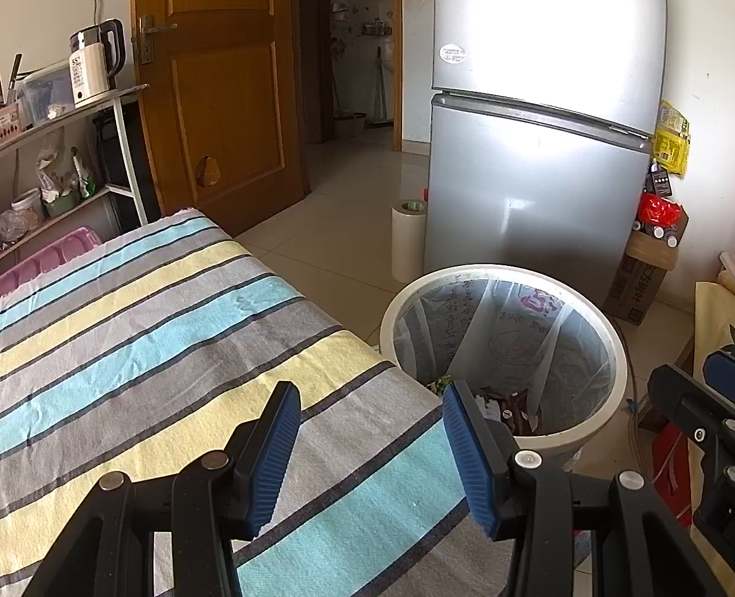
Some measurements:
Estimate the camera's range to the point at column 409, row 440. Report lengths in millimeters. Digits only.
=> 195
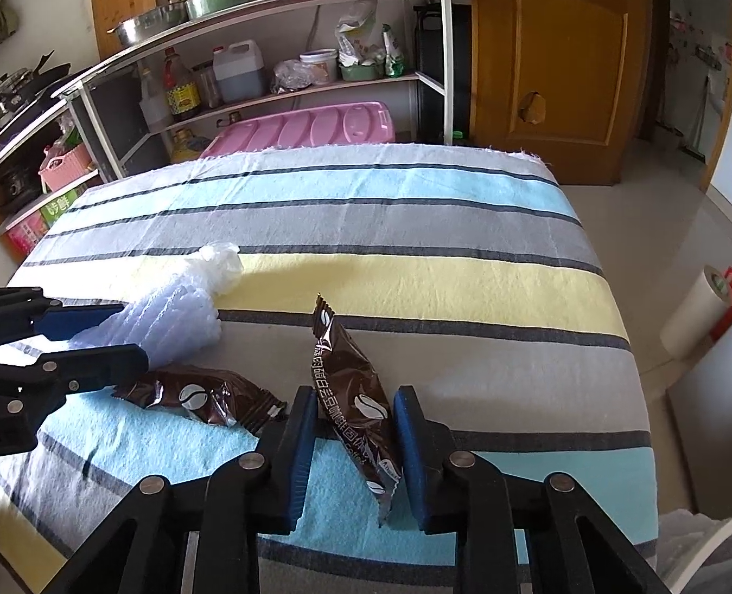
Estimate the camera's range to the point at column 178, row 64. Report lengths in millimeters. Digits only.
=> 791
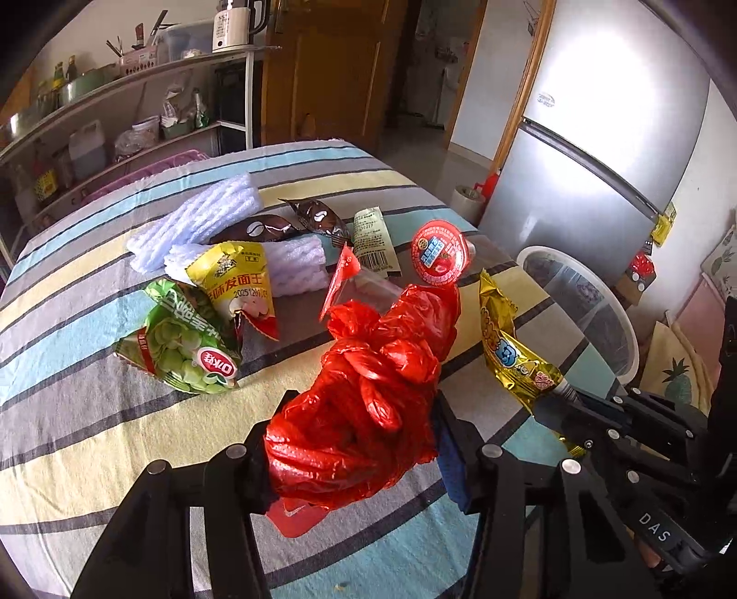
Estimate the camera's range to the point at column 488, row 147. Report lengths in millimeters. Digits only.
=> 1997
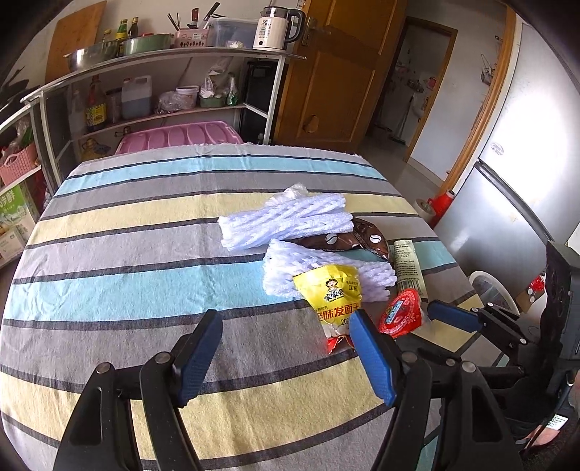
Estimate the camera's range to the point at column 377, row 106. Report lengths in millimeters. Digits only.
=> 2351
